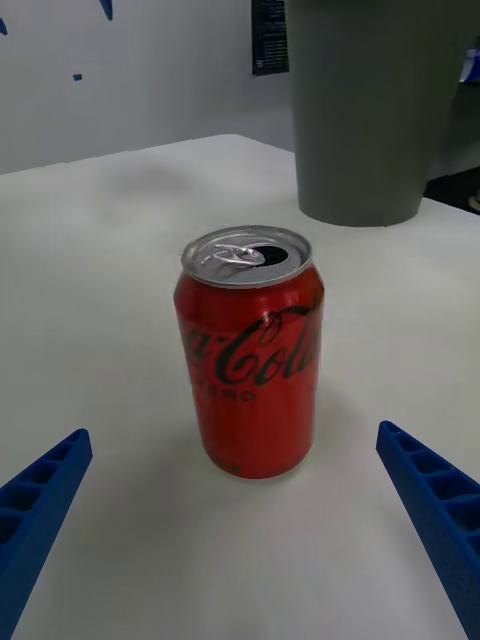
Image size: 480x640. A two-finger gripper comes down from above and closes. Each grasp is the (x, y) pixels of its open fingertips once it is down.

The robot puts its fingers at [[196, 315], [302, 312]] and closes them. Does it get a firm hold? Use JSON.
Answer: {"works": false, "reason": "too_narrow"}

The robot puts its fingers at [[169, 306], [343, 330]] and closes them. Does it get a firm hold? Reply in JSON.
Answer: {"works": true}

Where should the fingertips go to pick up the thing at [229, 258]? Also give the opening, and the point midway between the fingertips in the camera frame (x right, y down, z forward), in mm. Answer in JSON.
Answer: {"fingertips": [[156, 317], [343, 310]], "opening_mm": 86, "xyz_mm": [6, -4, 180]}

